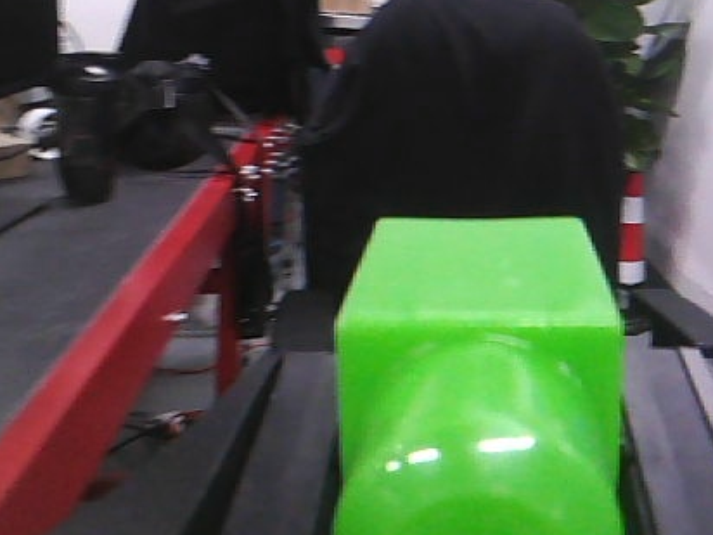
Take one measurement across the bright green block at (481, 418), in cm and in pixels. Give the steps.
True size ≈ 2.9 cm
Edges: (341, 418), (620, 418)
Apparent size = 620 - 341 = 279 px
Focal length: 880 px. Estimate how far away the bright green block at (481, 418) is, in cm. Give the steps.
Distance = focal length · true size / apparent size = 880 · 2.9 / 279 = 9.1 cm
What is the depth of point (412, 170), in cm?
137.0
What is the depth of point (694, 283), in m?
2.59
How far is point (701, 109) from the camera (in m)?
2.59
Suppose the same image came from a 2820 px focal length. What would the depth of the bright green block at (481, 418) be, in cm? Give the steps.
Distance = focal length · true size / apparent size = 2820 · 2.9 / 279 = 29.3 cm
